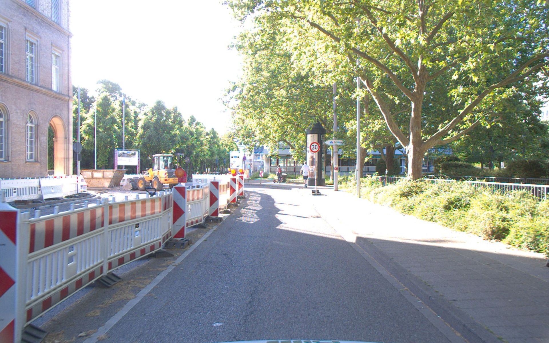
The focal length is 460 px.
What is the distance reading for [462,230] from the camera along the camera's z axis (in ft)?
34.3

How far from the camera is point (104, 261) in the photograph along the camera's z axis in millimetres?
6051

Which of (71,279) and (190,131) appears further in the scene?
(190,131)

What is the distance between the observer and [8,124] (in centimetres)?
2398

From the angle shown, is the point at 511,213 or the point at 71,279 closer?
the point at 71,279

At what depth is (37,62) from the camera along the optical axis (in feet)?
88.7

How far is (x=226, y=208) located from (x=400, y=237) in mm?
8093

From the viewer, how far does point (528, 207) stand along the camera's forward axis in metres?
8.67

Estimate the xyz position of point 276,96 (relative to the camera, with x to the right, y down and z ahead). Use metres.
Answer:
(-0.21, -5.97, 39.78)

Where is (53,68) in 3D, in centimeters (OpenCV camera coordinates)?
(-1426, -607, 2924)

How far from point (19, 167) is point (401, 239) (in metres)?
22.5

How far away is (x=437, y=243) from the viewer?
906 centimetres

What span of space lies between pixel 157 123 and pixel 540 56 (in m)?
44.9

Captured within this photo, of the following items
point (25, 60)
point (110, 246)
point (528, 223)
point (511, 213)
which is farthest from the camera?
point (25, 60)

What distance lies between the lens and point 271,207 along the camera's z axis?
1910 centimetres

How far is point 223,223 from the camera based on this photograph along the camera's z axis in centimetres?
1364

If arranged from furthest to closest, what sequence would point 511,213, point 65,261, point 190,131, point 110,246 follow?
point 190,131 > point 511,213 > point 110,246 > point 65,261

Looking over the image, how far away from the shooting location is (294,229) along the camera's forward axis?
12.4 metres

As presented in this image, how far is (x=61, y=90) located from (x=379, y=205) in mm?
22610

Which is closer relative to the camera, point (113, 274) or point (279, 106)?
point (113, 274)

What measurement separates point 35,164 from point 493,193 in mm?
24477

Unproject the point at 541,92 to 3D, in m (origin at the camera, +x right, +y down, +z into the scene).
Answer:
(13.71, -3.81, 24.05)

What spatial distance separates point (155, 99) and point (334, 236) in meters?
48.6
